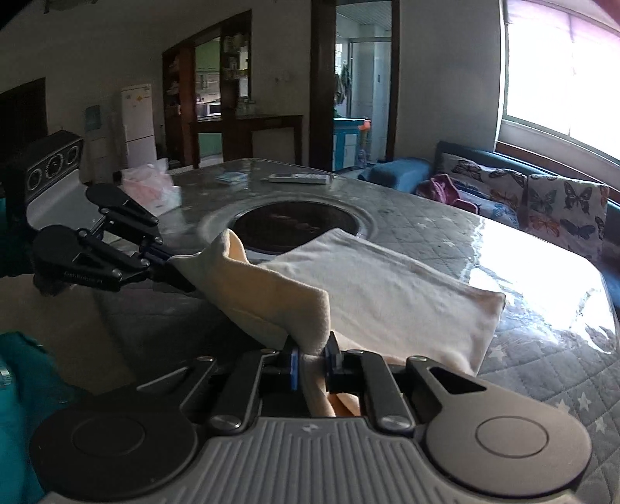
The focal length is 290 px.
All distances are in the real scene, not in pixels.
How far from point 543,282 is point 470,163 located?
1.570 meters

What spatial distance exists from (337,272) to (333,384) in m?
0.273

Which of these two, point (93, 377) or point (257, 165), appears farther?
point (257, 165)

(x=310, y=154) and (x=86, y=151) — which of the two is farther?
(x=86, y=151)

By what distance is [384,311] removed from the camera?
0.308 m

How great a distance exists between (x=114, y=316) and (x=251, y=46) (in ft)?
10.937

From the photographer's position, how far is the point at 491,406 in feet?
0.182

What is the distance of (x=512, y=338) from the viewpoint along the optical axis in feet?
0.885

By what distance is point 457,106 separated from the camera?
64.89 inches

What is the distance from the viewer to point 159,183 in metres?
0.551

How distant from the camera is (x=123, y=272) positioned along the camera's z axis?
0.193 m

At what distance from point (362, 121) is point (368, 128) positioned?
298 millimetres

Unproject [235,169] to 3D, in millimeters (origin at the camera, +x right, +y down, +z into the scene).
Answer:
(-250, -333, 906)

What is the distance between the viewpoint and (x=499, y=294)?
1.030 ft

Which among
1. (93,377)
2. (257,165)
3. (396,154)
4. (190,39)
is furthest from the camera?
(190,39)

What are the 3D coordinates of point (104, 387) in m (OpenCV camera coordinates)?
(-0.204, 0.118, 0.214)

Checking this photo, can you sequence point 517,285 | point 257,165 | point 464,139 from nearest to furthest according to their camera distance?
1. point 517,285
2. point 257,165
3. point 464,139

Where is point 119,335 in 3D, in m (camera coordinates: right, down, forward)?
(-0.217, 0.077, 0.270)

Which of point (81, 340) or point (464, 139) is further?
point (464, 139)

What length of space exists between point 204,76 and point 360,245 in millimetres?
5151

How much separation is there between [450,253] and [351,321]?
250mm

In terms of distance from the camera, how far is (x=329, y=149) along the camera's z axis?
2.754m

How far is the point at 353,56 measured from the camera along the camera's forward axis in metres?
3.551
